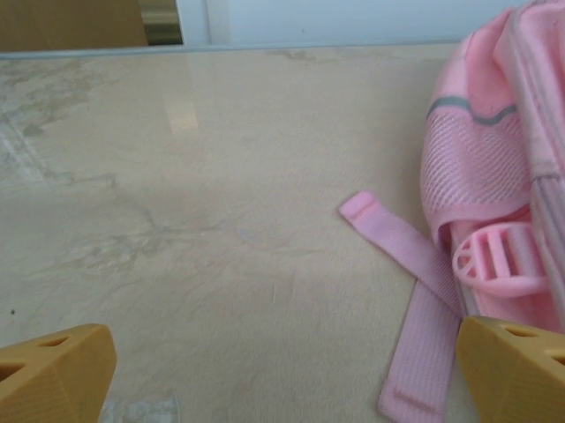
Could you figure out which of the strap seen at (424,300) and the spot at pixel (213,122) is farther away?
the spot at pixel (213,122)
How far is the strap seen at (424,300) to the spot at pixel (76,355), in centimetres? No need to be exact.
~16 cm
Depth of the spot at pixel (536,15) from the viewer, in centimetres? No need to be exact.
~23 cm
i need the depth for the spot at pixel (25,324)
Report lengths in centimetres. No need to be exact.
~17 cm
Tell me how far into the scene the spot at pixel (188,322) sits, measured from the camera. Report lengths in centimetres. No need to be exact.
~17 cm
